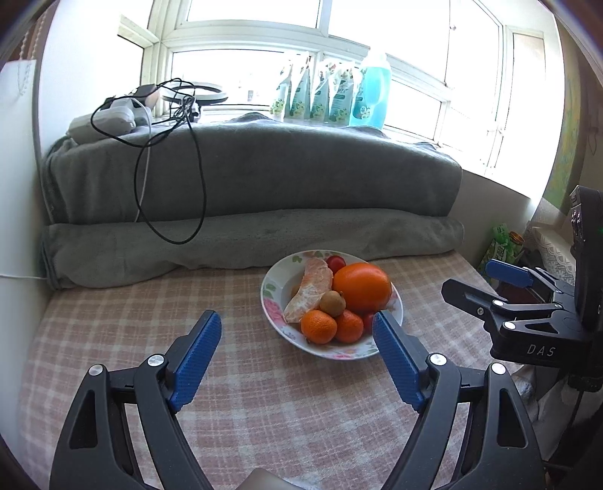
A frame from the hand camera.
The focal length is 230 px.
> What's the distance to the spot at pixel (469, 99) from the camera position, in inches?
39.8 inches.
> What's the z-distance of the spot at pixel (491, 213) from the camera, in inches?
21.2 inches.
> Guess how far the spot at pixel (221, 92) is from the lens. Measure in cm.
63.8 centimeters.
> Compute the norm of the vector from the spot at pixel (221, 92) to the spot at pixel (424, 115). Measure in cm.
116.5 centimeters.
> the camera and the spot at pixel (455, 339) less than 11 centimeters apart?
No.
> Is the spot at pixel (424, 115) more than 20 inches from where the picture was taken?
Yes.
